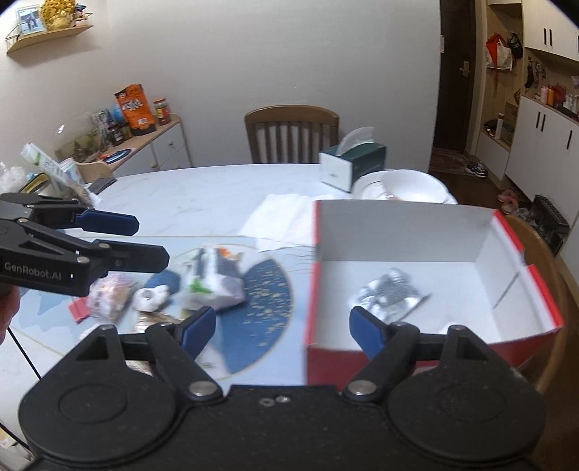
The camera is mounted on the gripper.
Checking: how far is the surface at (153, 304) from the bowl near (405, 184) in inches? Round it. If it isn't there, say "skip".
approximately 18 inches
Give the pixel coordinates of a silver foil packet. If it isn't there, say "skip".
(389, 291)
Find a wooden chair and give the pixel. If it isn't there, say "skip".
(291, 132)
